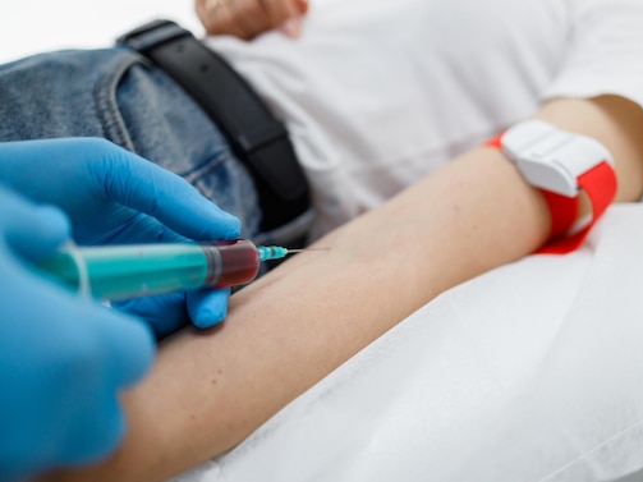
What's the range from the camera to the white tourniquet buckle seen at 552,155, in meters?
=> I'd estimate 0.534 meters.
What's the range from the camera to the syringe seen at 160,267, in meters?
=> I'd estimate 0.403 meters.
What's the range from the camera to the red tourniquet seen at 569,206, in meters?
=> I'd estimate 0.557 meters.
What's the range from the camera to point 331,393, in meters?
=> I'd estimate 0.459 meters.
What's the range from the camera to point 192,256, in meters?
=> I'd estimate 0.419 meters.
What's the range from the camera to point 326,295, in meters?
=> I'd estimate 0.483 meters.
